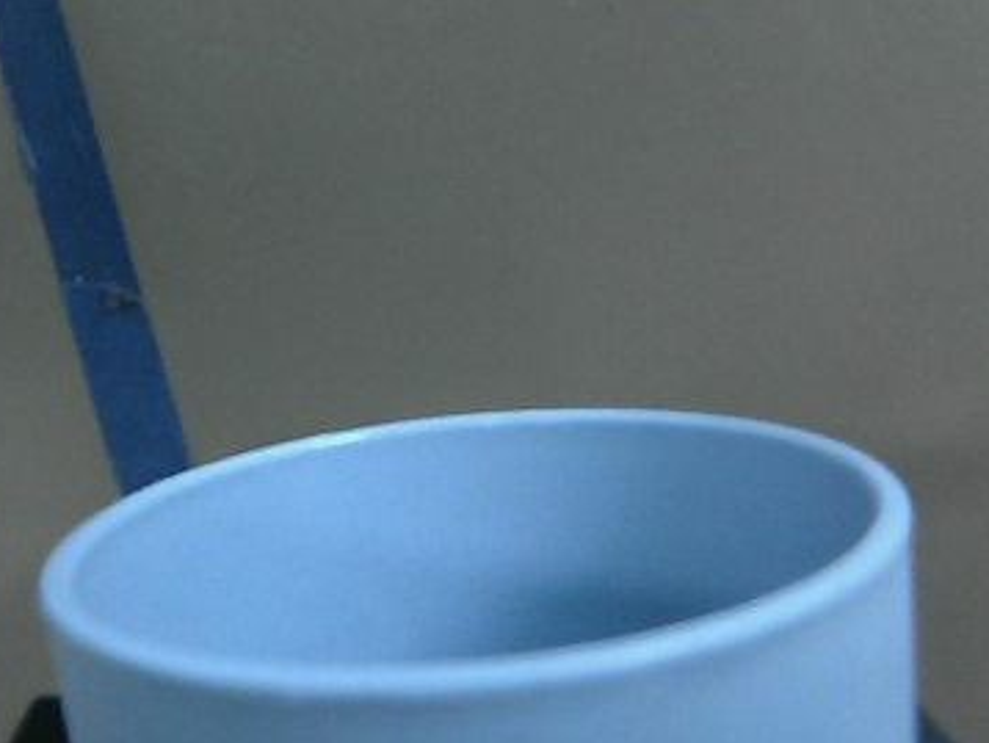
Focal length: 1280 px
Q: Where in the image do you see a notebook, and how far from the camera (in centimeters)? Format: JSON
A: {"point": null, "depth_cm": null}
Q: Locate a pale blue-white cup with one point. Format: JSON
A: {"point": [498, 705]}
